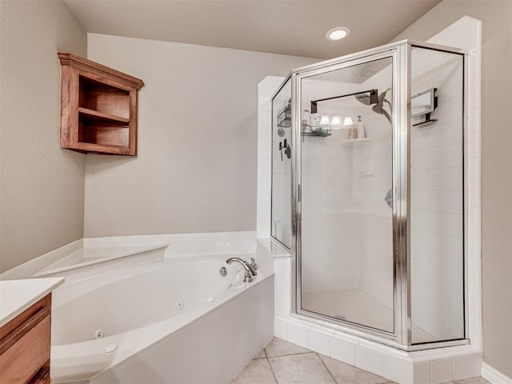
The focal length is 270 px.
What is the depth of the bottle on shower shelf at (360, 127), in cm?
209.2
